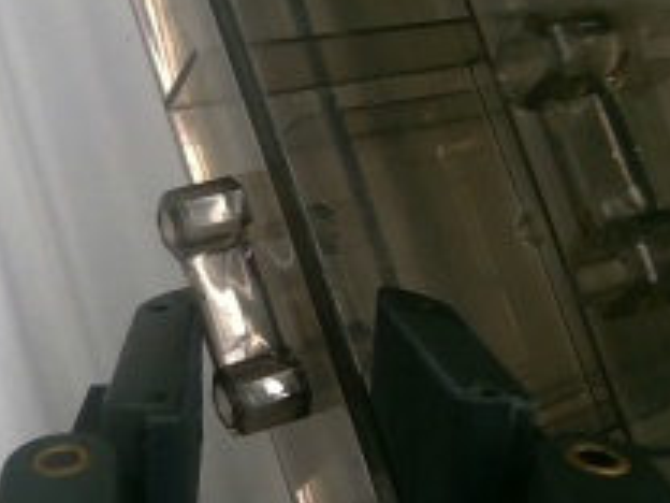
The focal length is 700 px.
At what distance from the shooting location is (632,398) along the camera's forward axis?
80mm

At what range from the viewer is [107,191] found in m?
0.144

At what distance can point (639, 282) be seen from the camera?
0.266 feet

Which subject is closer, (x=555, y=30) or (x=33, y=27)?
(x=555, y=30)

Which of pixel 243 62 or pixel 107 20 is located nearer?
pixel 243 62

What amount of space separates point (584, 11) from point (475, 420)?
4.8cm

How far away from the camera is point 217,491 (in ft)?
0.448

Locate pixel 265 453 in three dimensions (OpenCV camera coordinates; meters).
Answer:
(-0.015, 0.042, 0.143)

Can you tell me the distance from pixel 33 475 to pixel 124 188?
9.5 centimetres

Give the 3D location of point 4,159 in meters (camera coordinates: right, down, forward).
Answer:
(-0.067, -0.019, 0.136)

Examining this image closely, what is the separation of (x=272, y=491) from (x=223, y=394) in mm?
72

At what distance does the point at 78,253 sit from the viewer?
0.138 m

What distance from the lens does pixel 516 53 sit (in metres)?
0.087

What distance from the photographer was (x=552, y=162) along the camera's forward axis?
0.089 metres

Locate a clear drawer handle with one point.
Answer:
(227,307)

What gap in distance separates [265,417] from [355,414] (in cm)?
1.3

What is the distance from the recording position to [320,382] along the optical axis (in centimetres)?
8.6

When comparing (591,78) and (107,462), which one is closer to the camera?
(107,462)
